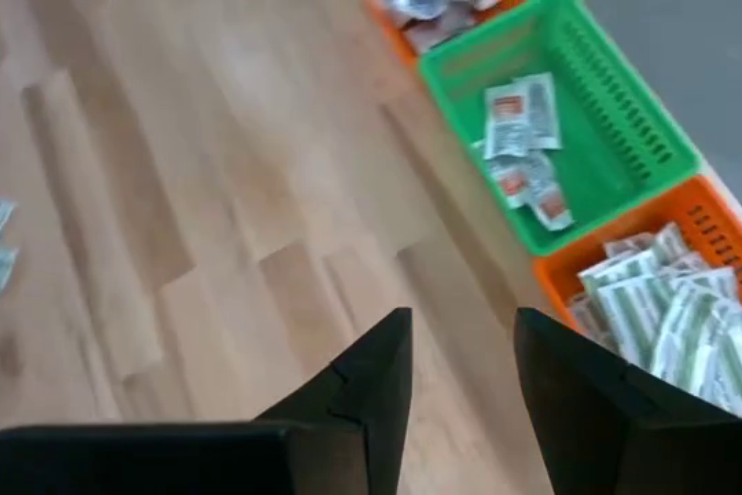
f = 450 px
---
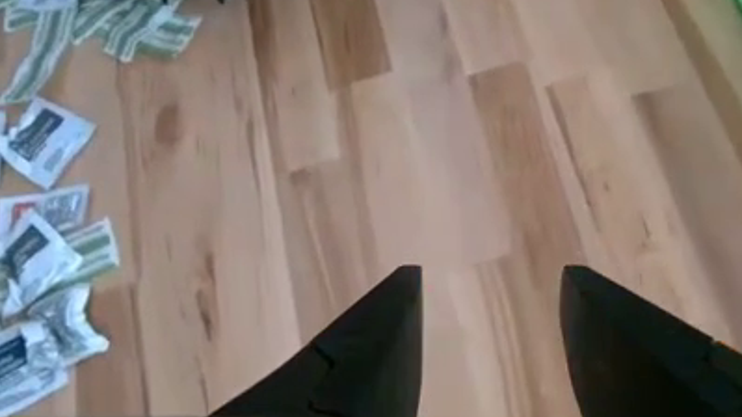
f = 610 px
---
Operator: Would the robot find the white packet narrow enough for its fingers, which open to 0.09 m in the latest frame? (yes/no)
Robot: yes
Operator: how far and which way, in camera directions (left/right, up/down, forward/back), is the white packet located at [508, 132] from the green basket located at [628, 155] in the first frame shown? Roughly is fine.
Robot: 0.08 m to the left, then 0.02 m up, then 0.02 m forward
